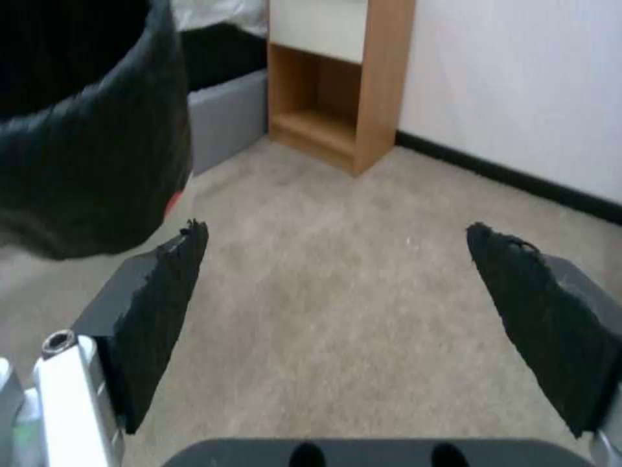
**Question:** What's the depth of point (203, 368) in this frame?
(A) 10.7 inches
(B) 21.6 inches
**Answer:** B

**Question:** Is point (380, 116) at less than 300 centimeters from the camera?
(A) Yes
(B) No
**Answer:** A

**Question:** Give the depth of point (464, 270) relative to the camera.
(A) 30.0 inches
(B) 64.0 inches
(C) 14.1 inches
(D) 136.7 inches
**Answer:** A

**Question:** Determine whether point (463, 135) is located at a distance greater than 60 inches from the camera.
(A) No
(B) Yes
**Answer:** A

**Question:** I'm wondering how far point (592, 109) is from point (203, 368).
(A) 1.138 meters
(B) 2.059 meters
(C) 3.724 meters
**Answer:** A

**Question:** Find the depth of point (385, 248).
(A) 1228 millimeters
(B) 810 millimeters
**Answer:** B

